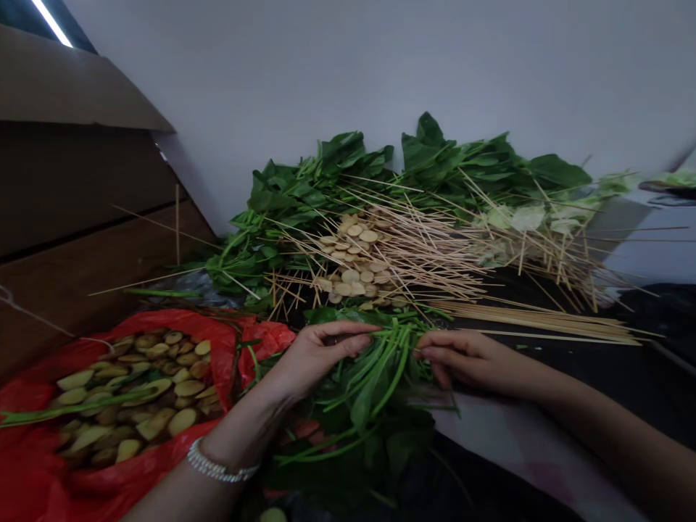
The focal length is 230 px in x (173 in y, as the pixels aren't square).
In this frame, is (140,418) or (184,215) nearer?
(140,418)

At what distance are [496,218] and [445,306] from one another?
0.273 m

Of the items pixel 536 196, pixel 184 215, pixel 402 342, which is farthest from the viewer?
pixel 184 215

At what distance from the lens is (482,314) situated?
1.248 feet

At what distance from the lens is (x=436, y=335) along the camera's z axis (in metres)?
0.235

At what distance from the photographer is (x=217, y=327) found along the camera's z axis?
38.0 centimetres

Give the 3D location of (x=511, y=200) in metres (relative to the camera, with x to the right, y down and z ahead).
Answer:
(0.345, -0.168, 0.452)

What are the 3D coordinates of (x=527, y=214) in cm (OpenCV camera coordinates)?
(35.7, -12.1, 42.3)

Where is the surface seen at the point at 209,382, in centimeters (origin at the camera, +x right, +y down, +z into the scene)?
(-18.7, 21.9, 31.9)

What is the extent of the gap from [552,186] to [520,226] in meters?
0.111

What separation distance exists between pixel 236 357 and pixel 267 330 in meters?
0.059

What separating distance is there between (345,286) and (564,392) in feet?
1.026

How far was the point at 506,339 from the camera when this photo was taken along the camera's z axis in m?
0.329

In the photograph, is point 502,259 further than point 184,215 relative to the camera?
No

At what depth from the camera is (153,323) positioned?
394mm

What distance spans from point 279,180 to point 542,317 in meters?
0.588

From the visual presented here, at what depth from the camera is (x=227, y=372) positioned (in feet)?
1.010

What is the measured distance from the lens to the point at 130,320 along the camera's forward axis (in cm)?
39.9

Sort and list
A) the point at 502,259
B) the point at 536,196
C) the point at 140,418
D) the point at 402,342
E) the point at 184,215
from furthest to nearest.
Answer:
the point at 184,215 > the point at 502,259 > the point at 536,196 > the point at 140,418 > the point at 402,342

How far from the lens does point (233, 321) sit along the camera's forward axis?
1.275ft

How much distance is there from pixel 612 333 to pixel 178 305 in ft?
2.378

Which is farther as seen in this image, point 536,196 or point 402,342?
point 536,196

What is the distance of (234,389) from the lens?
289 millimetres
